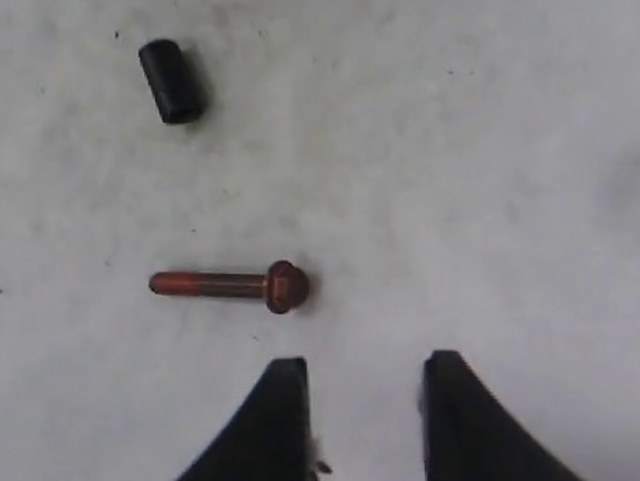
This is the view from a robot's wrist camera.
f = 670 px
| direct distance the sleeve near x=170, y=81–the bolt near x=232, y=285 | 85 millimeters |
| the sleeve near x=170, y=81 depth estimate | 267 millimeters |
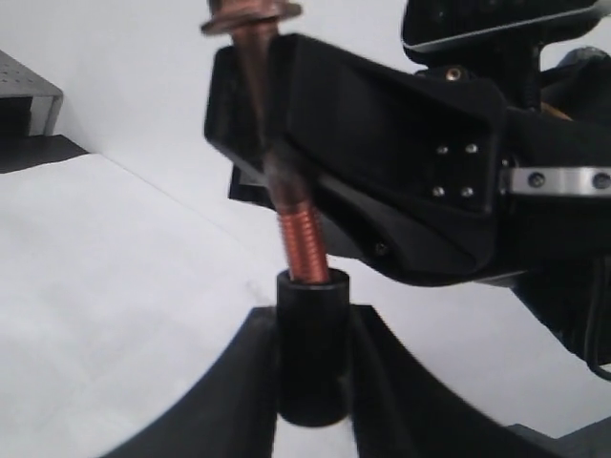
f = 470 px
| direct distance the black sleeve near x=312, y=358–the bolt near x=287, y=230 | 29 millimeters |
| the bolt near x=287, y=230 depth estimate | 106 millimeters |
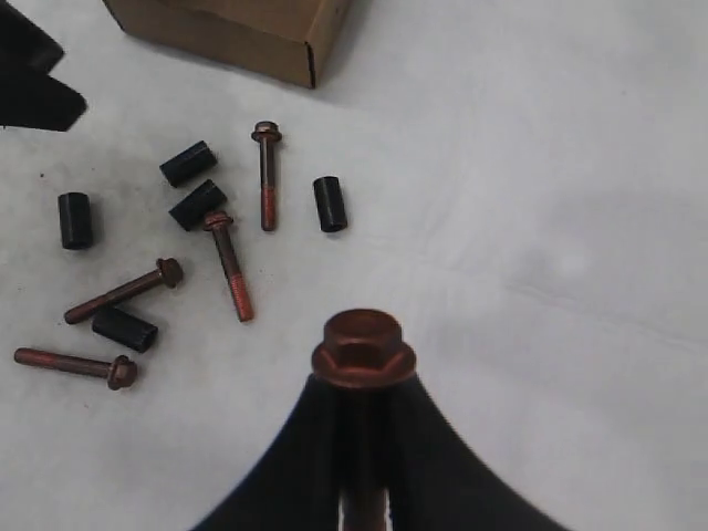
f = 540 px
| direct distance the copper bolt near x=363, y=345–the white cloth near x=531, y=165 | 301 millimeters |
| the spot at pixel x=365, y=284 depth estimate | 350 millimeters |
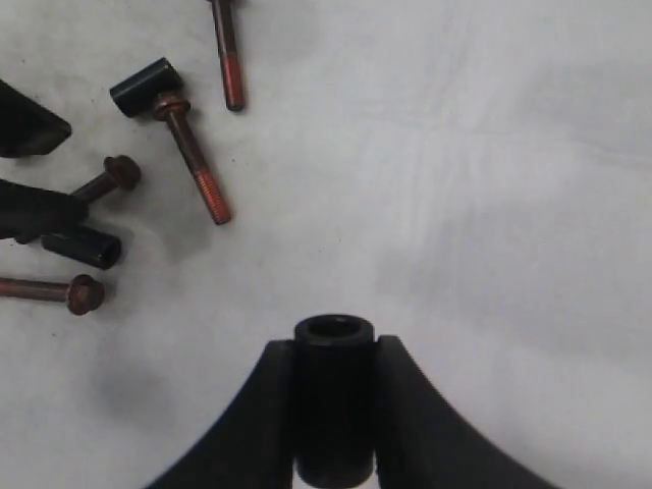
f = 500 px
| direct distance the spot at pixel x=605, y=252–the black sleeve near x=334, y=402 | 185 millimeters |
| the black sleeve near x=334, y=402 depth estimate | 102 millimeters |
